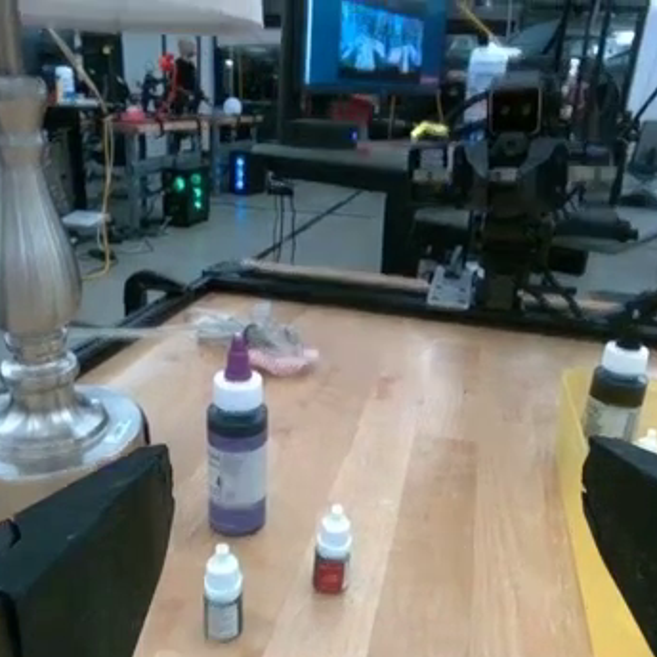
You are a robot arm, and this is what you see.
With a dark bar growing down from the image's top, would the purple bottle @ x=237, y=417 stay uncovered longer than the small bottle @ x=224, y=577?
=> No
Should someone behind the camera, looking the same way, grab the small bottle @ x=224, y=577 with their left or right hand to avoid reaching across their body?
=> Left
